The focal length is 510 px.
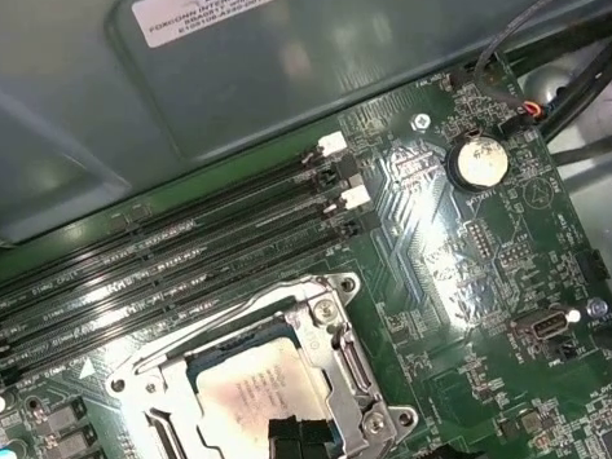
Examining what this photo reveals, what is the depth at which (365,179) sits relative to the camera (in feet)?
0.668

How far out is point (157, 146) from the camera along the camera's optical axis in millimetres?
153

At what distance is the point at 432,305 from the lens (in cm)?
20.3

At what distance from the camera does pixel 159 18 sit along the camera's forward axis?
8.7cm

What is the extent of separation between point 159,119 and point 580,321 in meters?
0.179

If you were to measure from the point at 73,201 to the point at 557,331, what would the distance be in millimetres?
184

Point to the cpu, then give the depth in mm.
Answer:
[243, 397], 184 mm

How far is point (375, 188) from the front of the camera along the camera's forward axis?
0.204 m

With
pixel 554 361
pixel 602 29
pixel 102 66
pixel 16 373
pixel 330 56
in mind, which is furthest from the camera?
pixel 602 29

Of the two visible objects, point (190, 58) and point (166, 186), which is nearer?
point (190, 58)

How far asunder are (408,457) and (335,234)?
0.297 ft

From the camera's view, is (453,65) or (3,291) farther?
(453,65)

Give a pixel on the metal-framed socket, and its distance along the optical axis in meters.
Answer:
(355,363), 0.190 meters

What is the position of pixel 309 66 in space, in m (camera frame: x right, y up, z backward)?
(0.001, 0.046, -0.146)

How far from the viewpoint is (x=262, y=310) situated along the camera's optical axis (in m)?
0.192

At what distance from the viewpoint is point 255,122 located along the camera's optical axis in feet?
0.579

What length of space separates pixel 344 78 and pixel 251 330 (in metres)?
0.095

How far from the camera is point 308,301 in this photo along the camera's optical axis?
192mm

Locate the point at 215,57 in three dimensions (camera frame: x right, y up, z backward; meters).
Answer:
(-0.020, 0.038, -0.112)
